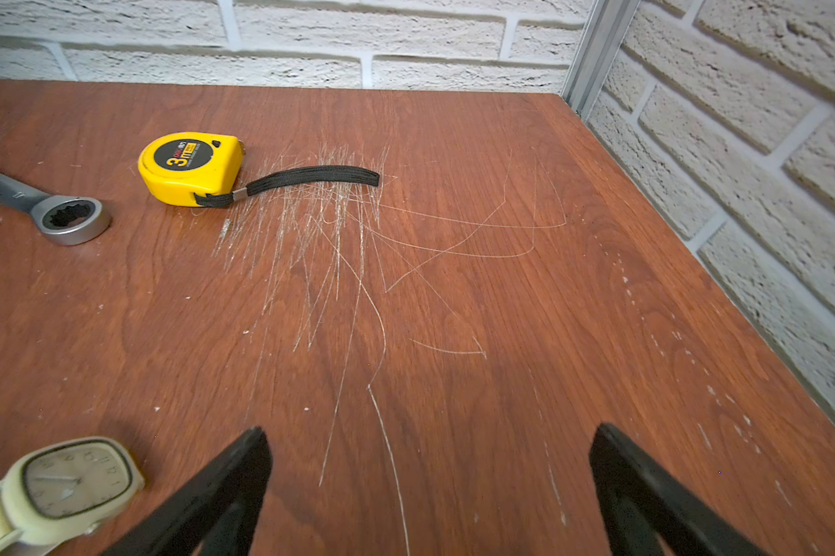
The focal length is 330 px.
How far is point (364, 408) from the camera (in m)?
0.158
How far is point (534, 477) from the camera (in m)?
0.150
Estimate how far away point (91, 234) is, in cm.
19.8
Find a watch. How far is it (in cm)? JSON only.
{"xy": [73, 484], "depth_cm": 11.3}
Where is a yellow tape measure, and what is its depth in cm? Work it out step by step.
Position in the image: (190, 163)
Endpoints: (186, 206), (194, 132)
Apparent size = √((194 - 186)² + (206 - 132)²) = 74 px
Actual size ≈ 5.1 cm
Distance = focal length × actual size / apparent size = 330 × 5.1 / 74 = 22.7 cm
